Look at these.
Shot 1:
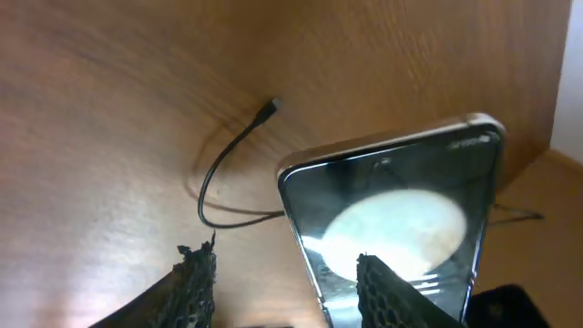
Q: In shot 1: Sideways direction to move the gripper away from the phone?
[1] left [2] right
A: 1
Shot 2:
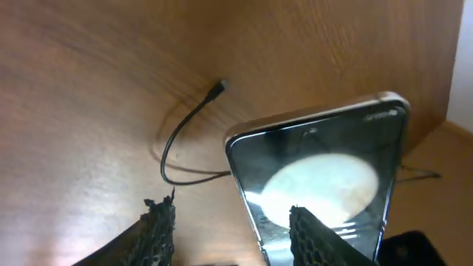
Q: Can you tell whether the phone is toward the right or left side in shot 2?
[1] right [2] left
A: 1
